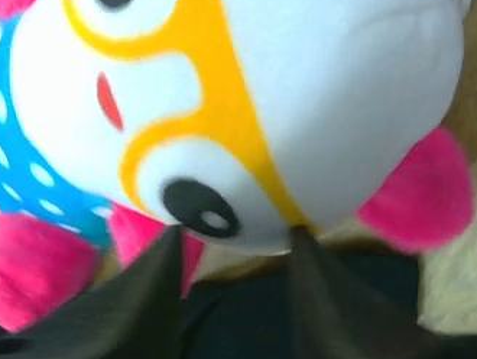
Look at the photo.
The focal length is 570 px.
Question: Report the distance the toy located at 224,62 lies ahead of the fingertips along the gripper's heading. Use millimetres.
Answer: 9 mm.

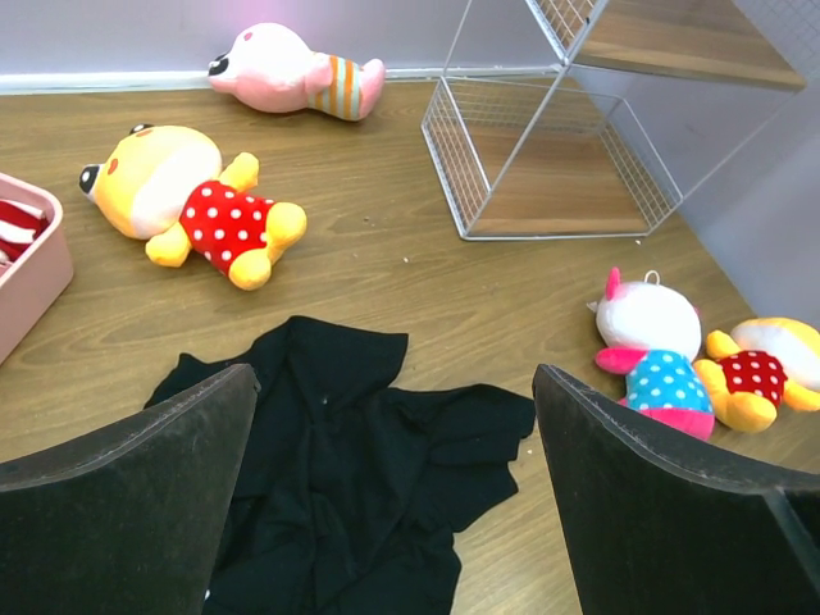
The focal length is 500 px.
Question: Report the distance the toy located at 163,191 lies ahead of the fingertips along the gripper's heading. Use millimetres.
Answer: 281 mm.

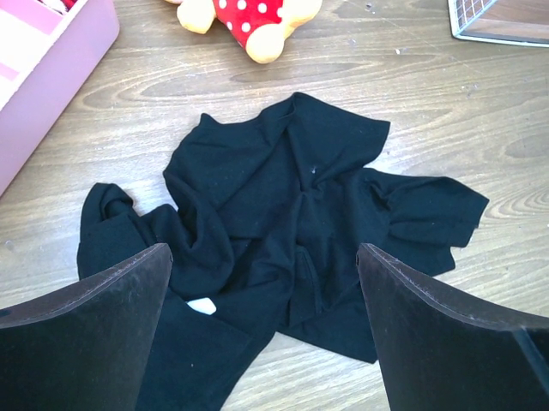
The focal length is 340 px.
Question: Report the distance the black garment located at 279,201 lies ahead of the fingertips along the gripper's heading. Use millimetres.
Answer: 147 mm.

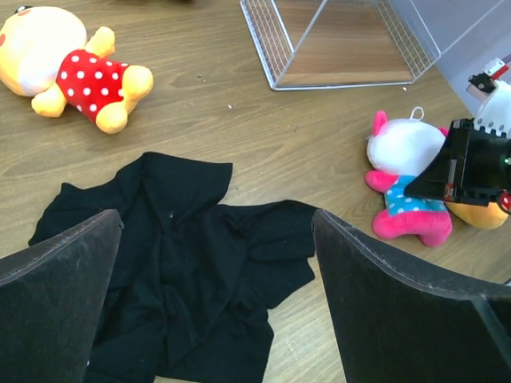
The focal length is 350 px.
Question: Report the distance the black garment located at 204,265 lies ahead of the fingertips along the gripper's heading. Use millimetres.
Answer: 88 mm.

